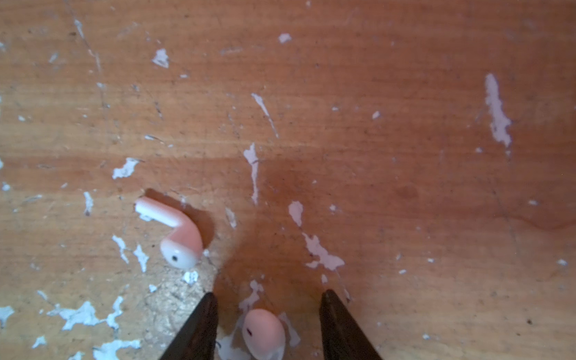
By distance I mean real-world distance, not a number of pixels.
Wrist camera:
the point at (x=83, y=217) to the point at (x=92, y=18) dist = 7.7 cm
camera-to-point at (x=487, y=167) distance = 10.3 cm
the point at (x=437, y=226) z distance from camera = 10.4 cm
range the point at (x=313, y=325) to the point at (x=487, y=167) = 9.6 cm
